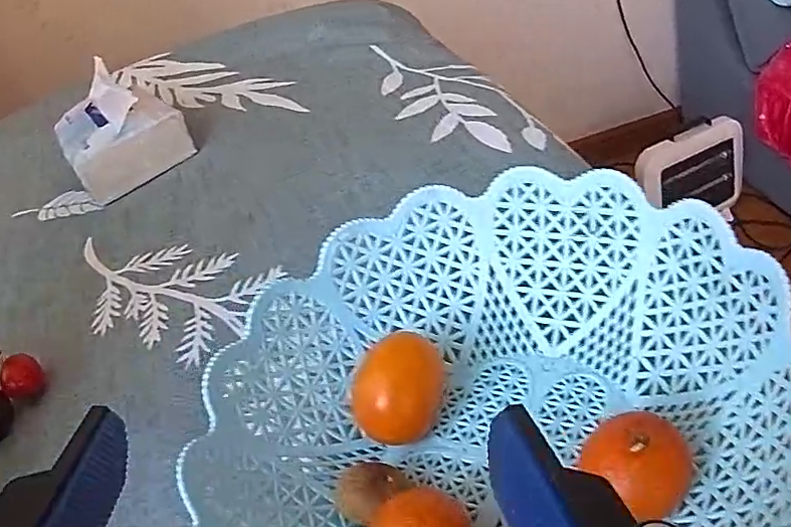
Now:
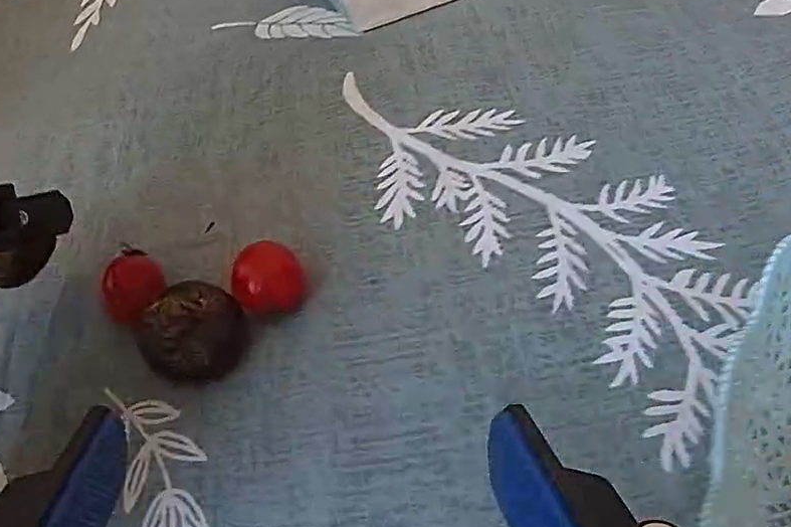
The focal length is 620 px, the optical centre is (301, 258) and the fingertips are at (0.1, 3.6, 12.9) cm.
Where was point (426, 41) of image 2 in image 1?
[143, 204]
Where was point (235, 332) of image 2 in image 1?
[5, 412]
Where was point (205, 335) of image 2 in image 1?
out of view
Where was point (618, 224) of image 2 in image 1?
[240, 305]
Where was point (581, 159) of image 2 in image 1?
[225, 267]
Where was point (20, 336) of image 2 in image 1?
out of view
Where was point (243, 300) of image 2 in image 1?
[8, 392]
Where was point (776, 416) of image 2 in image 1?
[298, 400]
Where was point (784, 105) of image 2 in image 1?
[391, 186]
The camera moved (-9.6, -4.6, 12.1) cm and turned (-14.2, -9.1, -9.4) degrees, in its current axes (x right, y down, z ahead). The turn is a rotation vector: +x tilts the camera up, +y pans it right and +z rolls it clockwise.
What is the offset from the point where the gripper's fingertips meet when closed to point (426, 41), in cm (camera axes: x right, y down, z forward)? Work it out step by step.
Match in image 1: (143, 204)
Lens distortion: too large to triangulate
Depth by eye ~ 30.8 cm
Right of the camera ~ 6.6 cm
Down from the camera ~ -11.4 cm
From the fingertips = (right, down, depth) - fingertips = (6.6, -11.4, 30.8) - (0.1, 3.6, 12.9) = (6.5, -15.0, 17.9) cm
Would the fingertips close on that exact spot? no
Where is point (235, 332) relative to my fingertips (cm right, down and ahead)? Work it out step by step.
Match in image 1: (5, 412)
Lens distortion: too large to triangulate
Depth by eye ~ 21.5 cm
Right of the camera = (x - centre x) * depth / focal length = (235 - 301) * 21.5 / 620 = -2.3 cm
Down from the camera = (y - centre y) * depth / focal length = (332 - 258) * 21.5 / 620 = 2.6 cm
From the fingertips = (right, down, depth) - fingertips = (-2.3, 2.6, 21.5) - (0.1, 3.6, 12.9) = (-2.4, -1.0, 8.6) cm
Would the fingertips close on that exact spot? no
